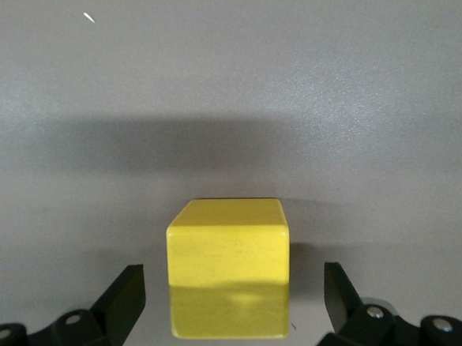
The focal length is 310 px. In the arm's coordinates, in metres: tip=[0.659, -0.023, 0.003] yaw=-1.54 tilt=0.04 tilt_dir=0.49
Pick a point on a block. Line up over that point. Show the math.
Block: pixel (227, 263)
Spot straight below the gripper: (234, 268)
Error right in the picture ≈ 0.001 m
Error up in the picture ≈ 0.021 m
Picture right, in the arm's axes = (cos(yaw), sin(yaw)) = (cos(-1.54), sin(-1.54)) = (0.031, -1.000)
Picture up, in the arm's axes = (-sin(yaw), cos(yaw)) = (1.000, 0.031)
Move = error right × picture right + error up × picture up = 0.001 × (0.031, -1.000) + 0.021 × (1.000, 0.031) = (0.021, 0.000) m
Target = tip + move = (0.659, -0.023) + (0.021, 0.000) = (0.680, -0.023) m
Distance to move = √(0.021² + 0.000²) = 0.021 m
Lined up to begin with (within 0.02 m)? 0.021 ≥ 0.02, so no
